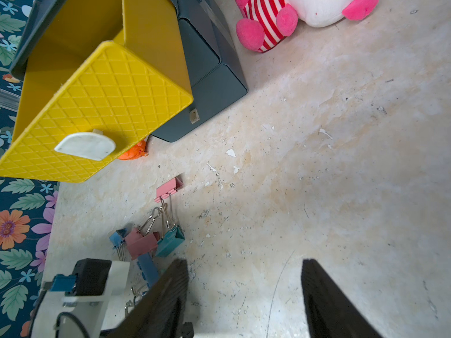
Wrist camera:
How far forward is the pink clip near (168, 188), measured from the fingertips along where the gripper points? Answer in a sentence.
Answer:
For the fingertips to be even with the pink clip near (168, 188), the arm must advance 0.217 meters.
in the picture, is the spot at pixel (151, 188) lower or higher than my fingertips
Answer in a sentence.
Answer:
In the picture, the spot at pixel (151, 188) appears higher than the fingertips.
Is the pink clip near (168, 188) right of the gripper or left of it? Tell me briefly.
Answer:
The pink clip near (168, 188) lies to the gripper's left.
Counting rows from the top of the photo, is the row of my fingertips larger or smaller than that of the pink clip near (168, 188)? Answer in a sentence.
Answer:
The row number is larger for the fingertips.
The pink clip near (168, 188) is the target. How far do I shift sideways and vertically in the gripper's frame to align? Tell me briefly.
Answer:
You'd move 0.126 meters left and 0.107 meters down.
